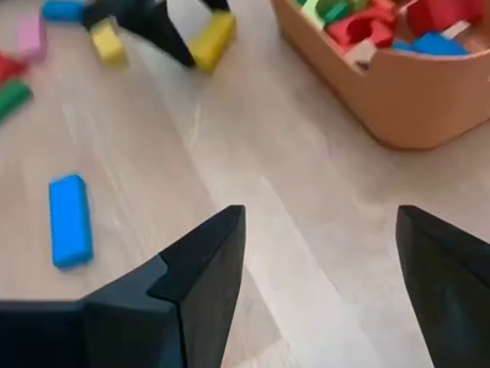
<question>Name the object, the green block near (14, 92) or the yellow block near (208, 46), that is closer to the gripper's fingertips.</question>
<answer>yellow block</answer>
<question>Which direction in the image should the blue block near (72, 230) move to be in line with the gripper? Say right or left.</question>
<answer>right</answer>
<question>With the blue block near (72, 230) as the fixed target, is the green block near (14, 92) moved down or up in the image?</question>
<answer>down</answer>
